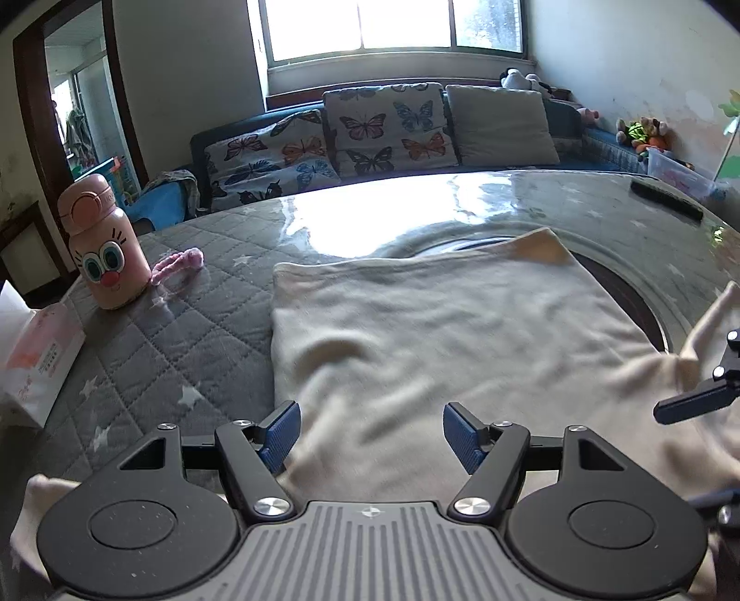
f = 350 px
From where this photo was taken, how far away is the point at (356, 290)? I need it in meters. About 0.279 meters.
How far is the point at (445, 544) from me, looking through this camera? I need it in meters. About 0.048 meters.
Pick the nearer of the point at (303, 375) and the point at (83, 270). The point at (303, 375).
